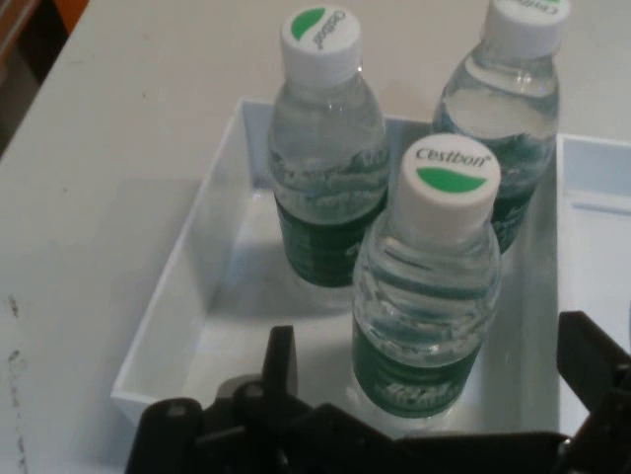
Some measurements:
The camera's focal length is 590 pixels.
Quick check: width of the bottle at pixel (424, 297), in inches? 2.2
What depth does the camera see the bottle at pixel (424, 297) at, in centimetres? 21.6
